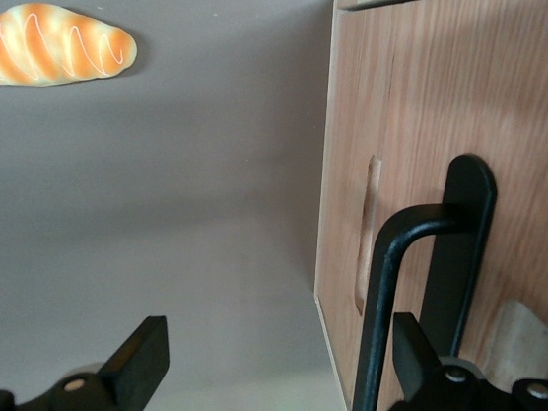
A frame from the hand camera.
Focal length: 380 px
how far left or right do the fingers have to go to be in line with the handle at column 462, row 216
70 mm right or so.
